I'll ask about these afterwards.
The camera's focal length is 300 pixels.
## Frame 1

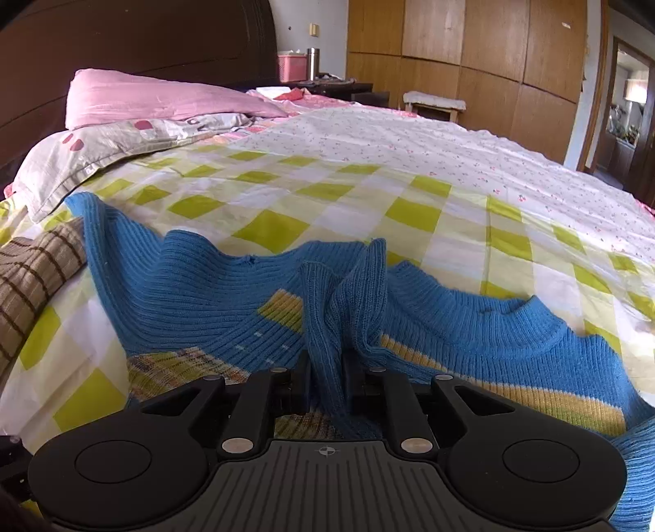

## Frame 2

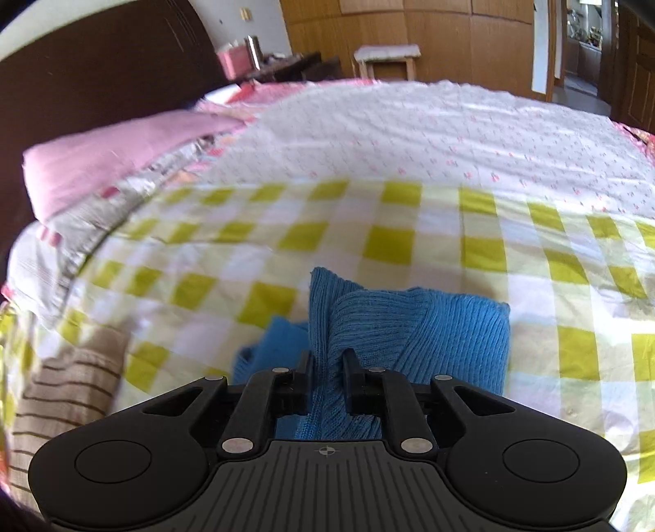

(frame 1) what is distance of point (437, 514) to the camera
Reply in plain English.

1.5 in, roughly.

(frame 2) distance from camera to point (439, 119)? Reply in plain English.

Maybe 23.9 in.

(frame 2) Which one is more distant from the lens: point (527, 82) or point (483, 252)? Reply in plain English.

Looks like point (527, 82).

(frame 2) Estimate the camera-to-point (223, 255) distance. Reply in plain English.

15.4 in from the camera.

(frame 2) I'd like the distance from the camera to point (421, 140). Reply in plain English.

Somewhere near 21.1 in.

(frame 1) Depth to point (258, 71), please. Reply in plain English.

The camera is 42.7 in from point (258, 71).

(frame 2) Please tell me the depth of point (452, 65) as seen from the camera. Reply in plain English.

Its depth is about 57.4 in.

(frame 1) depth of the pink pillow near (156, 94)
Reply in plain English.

Around 23.9 in.

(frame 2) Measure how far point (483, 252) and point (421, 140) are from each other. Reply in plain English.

I'd say 12.9 in.

